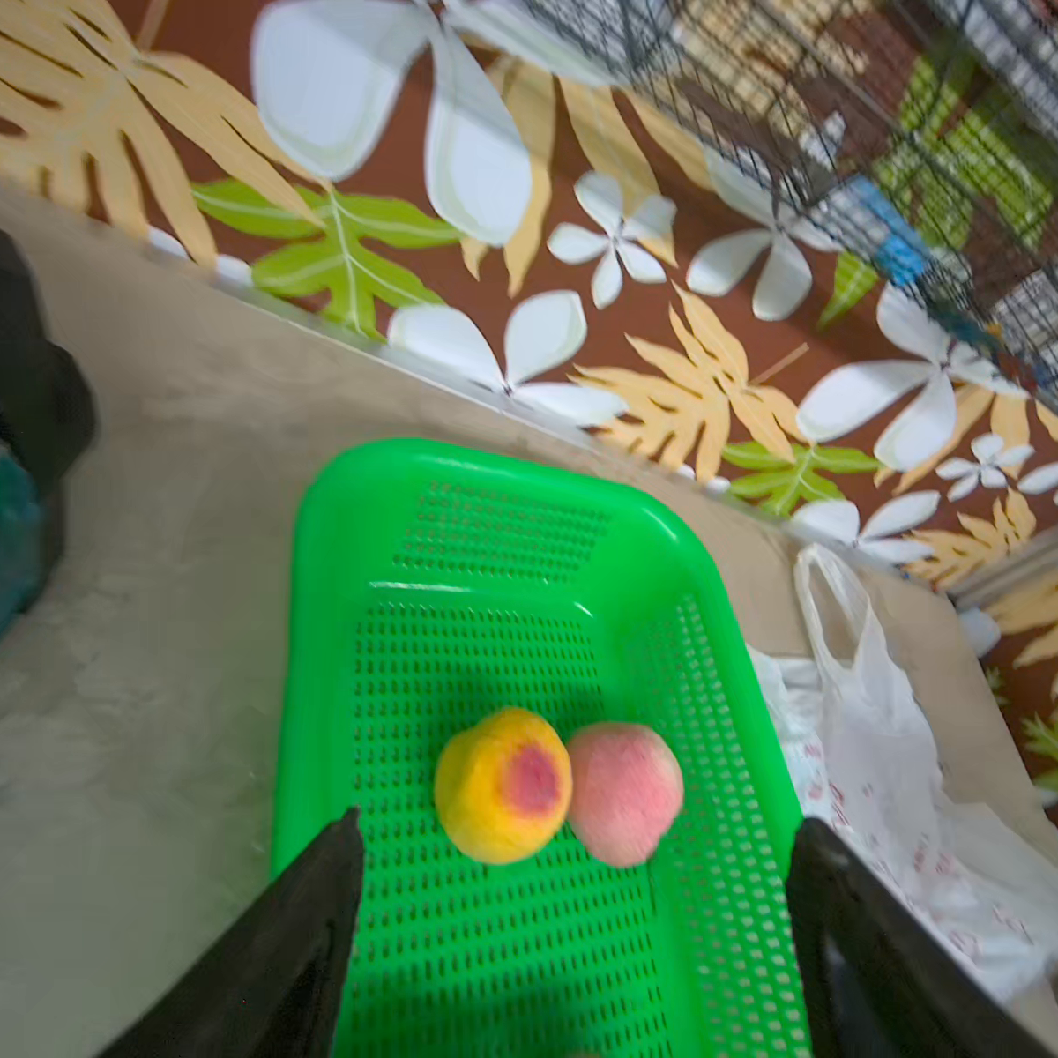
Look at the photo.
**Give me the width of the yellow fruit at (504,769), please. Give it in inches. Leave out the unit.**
2.7

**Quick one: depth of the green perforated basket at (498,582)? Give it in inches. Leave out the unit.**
16.1

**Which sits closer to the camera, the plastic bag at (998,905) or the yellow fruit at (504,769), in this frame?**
yellow fruit

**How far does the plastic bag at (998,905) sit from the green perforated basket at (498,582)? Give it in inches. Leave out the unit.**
16.1

